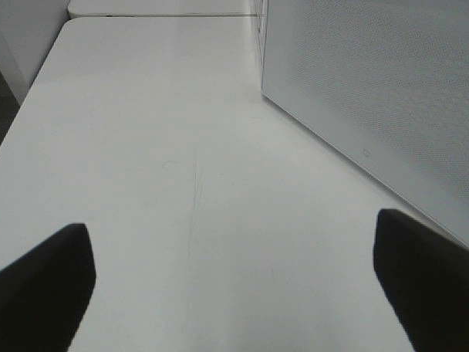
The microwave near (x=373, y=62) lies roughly 31.1 centimeters from the fingertips.
